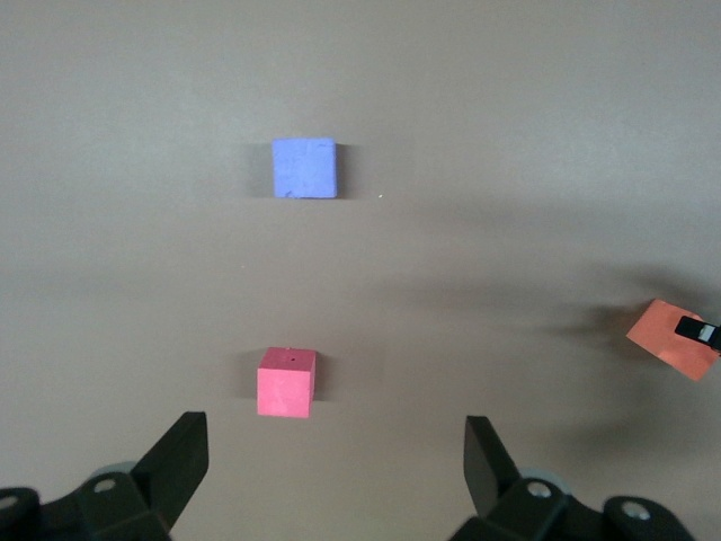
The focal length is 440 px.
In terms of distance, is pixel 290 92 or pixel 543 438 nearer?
pixel 290 92

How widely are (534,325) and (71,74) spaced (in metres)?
0.609

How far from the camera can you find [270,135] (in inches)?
19.35

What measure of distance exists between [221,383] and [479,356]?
0.333 m

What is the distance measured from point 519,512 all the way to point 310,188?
1.276ft

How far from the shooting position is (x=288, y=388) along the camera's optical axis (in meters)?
0.500

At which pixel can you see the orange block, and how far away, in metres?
[667,337], 0.496 metres

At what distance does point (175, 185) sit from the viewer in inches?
19.81

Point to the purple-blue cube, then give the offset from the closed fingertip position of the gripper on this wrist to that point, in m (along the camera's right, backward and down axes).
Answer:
(303,169), offset (-0.051, -0.279, -0.169)

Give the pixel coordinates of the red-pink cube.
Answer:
[285,383]

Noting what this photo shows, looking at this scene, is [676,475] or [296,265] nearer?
[296,265]

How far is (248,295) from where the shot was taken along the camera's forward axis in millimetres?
535

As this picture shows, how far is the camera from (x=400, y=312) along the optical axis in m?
0.541

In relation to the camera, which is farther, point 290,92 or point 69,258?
point 69,258

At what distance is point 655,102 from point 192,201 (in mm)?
540

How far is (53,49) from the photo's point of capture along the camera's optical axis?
1.536ft

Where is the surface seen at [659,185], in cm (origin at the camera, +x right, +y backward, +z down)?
(34.7, -50.9, -10.6)

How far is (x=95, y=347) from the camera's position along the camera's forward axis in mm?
548

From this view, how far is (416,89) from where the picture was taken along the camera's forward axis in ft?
1.581

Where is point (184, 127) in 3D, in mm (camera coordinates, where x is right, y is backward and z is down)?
(-202, -488, -166)
